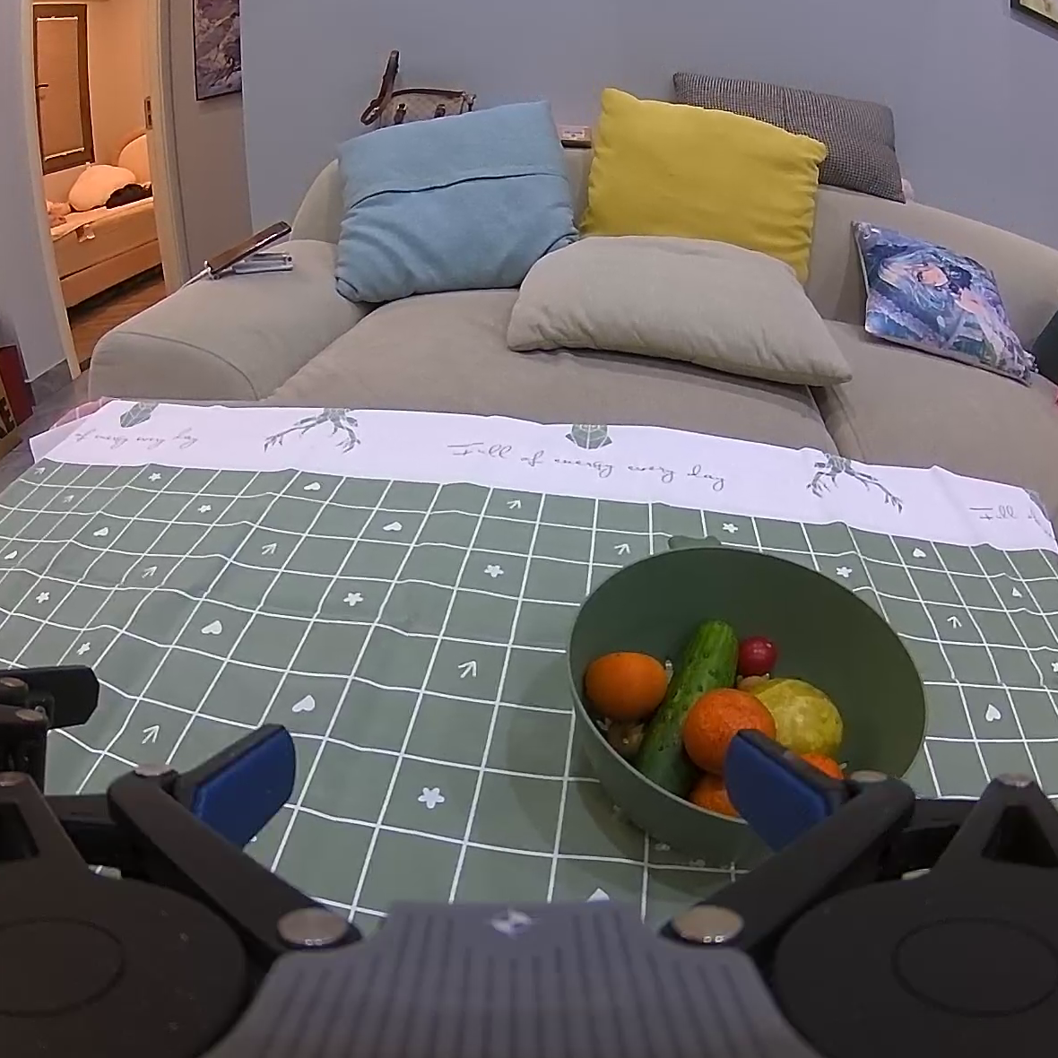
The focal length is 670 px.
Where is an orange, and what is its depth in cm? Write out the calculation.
Position in the image: (719, 715)
Edges: (686, 751), (758, 700)
Size in pixels = √((758 − 686)² + (751 − 700)²) = 88 px
True size ≈ 4.3 cm
Depth = focal length × true size ÷ size in pixels = 670 × 4.3 ÷ 88 = 32.7 cm
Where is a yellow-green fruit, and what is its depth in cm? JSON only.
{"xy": [809, 723], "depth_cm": 32.4}
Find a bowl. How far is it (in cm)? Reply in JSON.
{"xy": [834, 642], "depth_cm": 38.1}
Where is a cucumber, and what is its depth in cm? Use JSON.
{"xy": [709, 663], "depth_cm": 37.1}
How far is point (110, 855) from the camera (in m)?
0.075
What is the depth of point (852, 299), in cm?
114.1
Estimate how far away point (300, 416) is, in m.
0.740
